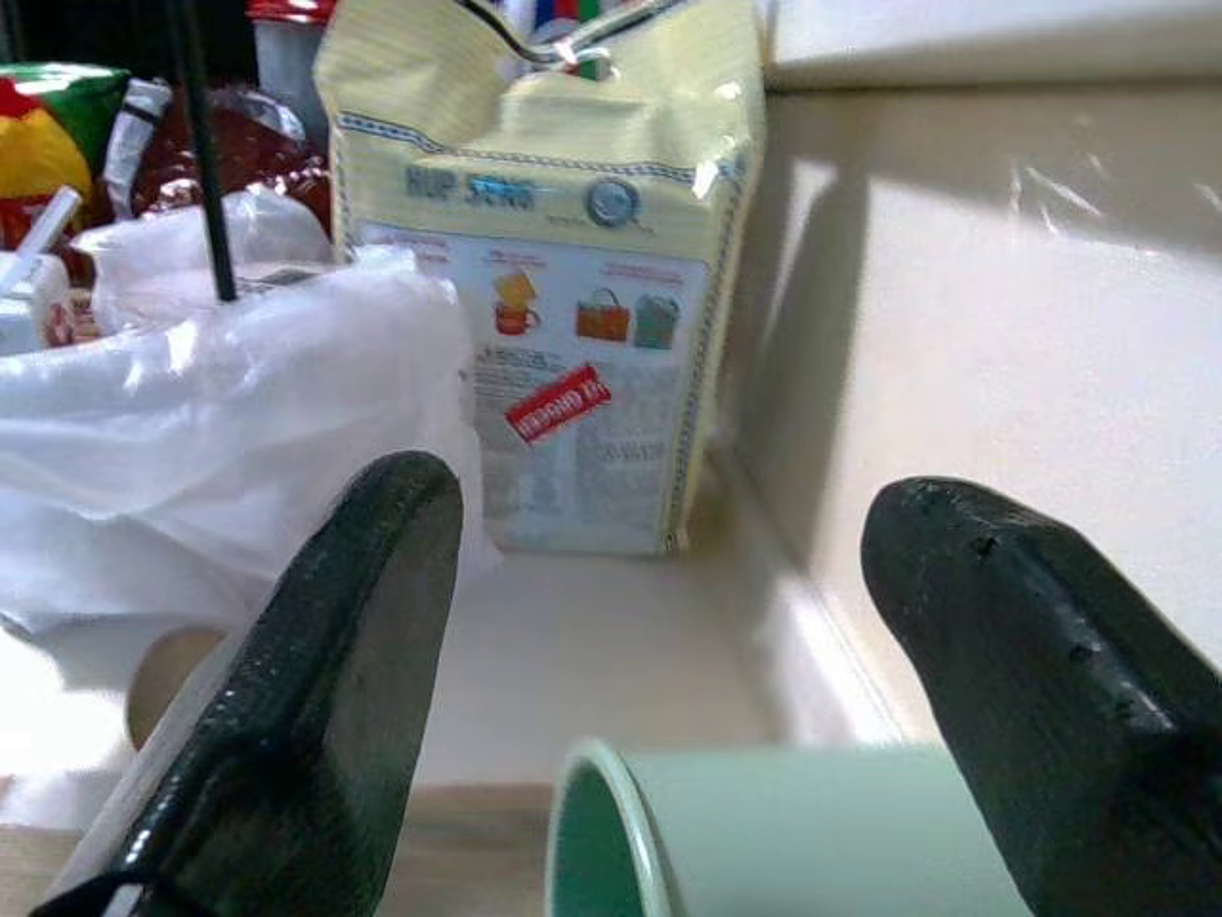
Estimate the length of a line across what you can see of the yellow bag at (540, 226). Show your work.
Physical span ≈ 21.7 cm
Edges: (540, 37), (540, 549)
Span in pixels = 549 − 37 = 512 px
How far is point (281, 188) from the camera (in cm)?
36.5
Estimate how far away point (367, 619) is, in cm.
6.6
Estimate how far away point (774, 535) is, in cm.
32.2
